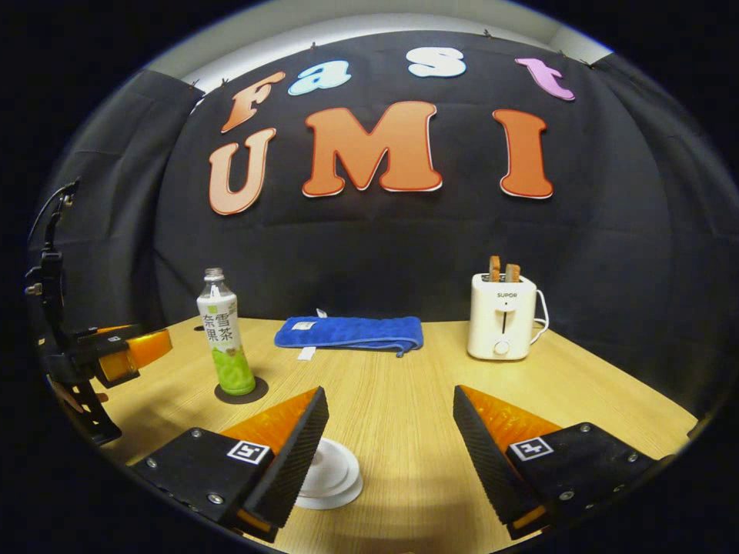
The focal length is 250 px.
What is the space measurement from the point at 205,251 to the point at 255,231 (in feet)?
0.772

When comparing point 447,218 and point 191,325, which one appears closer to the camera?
point 447,218

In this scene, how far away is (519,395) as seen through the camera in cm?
25.6

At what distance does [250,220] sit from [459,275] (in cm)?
61.4

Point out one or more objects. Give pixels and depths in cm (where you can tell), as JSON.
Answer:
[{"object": "teacup lid", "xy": [332, 471]}, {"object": "bottle", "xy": [226, 338], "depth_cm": 28.3}]

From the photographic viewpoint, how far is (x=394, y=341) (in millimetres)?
483

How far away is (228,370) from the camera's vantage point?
28.6cm

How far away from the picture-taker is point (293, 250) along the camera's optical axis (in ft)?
2.146

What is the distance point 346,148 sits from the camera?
56.8cm

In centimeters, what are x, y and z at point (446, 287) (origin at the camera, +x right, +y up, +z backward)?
(19.2, -2.9, -59.9)

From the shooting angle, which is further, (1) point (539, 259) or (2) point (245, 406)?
(1) point (539, 259)

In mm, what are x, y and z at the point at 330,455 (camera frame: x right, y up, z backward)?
(-31, -145, -132)

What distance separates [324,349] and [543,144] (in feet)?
2.673

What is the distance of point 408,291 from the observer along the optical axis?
620 millimetres

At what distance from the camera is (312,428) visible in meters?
0.103

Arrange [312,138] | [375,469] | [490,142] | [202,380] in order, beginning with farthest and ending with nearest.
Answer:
1. [312,138]
2. [490,142]
3. [202,380]
4. [375,469]

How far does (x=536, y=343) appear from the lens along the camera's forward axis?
16.50 inches

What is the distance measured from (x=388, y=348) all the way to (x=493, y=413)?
0.389 meters
